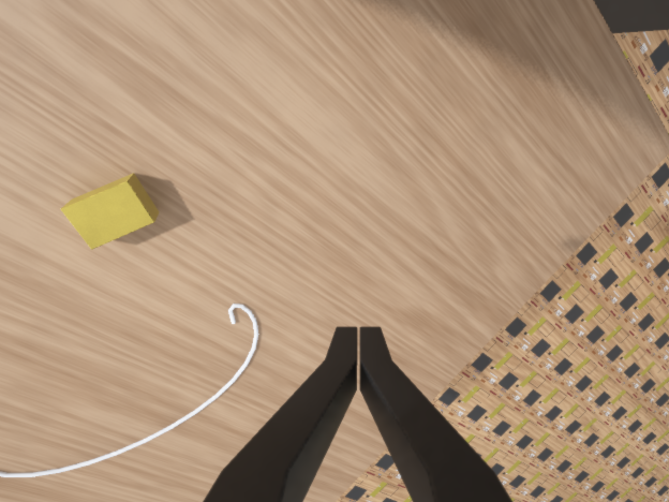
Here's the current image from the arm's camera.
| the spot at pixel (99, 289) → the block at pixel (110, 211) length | 0.074 metres |
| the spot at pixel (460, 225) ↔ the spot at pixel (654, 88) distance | 1.175 metres |
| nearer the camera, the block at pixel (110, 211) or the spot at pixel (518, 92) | The block at pixel (110, 211) |
